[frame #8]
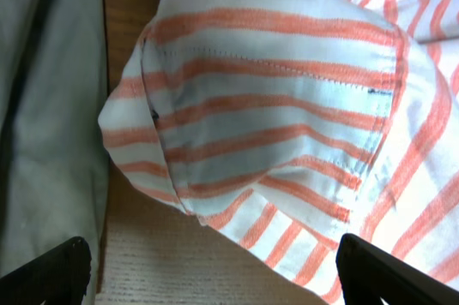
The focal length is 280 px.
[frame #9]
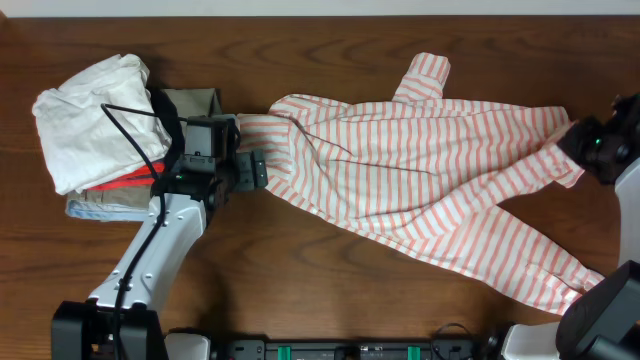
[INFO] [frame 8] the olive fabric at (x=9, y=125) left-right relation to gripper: left
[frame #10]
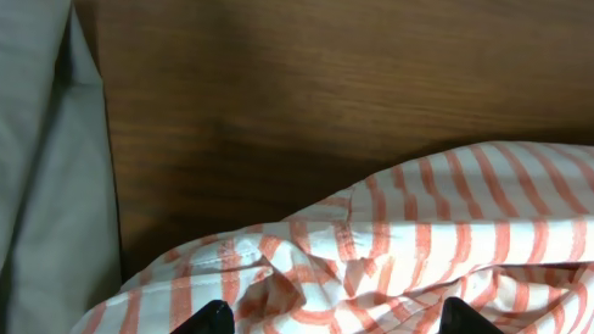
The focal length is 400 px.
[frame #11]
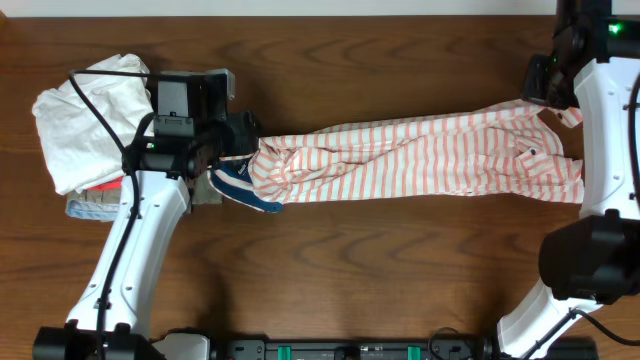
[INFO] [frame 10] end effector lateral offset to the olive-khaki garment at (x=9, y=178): left 16.2 cm
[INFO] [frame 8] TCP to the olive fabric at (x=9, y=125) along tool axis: 7.8 cm
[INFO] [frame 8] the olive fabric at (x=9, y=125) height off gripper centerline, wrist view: up 1.6 cm
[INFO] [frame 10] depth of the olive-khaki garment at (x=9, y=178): 19.8 cm
